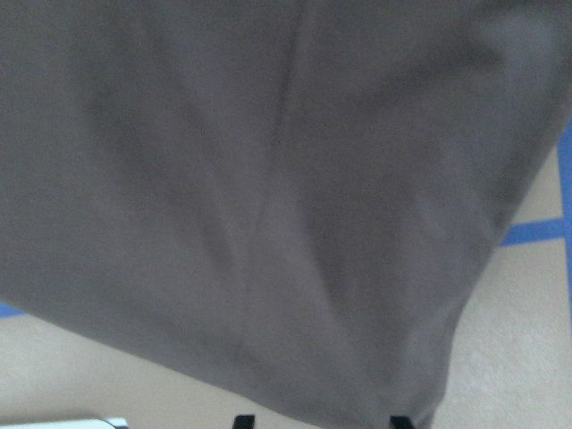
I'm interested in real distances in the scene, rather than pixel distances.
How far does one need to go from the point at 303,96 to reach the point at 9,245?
0.188 meters

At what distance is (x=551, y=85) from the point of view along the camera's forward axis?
17.8 centimetres

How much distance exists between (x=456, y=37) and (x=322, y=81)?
0.200 ft

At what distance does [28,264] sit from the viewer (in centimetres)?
23.7

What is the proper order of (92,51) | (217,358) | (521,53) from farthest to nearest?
(217,358), (92,51), (521,53)

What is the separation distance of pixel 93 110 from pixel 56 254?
0.084 m

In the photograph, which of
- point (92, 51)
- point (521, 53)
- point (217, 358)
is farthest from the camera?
point (217, 358)

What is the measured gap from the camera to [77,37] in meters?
0.207

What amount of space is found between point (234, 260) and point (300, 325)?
0.049 m

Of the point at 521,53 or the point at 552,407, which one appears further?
the point at 552,407

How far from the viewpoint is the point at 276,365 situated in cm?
22.5

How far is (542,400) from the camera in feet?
0.693

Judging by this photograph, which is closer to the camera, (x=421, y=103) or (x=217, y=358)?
(x=421, y=103)

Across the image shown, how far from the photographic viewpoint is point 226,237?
8.47 inches

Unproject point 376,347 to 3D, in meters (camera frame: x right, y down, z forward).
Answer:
(0.045, 0.068, 0.209)

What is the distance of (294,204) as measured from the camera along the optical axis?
0.673 feet

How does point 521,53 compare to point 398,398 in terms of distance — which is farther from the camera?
point 398,398

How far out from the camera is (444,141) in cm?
18.8

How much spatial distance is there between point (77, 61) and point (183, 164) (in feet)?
0.244

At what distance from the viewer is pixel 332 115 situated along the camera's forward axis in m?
0.196

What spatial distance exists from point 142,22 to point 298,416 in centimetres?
22.3

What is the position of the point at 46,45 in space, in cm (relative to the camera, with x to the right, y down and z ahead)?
(-12.2, -8.6, 20.9)

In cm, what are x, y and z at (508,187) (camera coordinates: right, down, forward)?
(10.2, -1.2, 19.0)
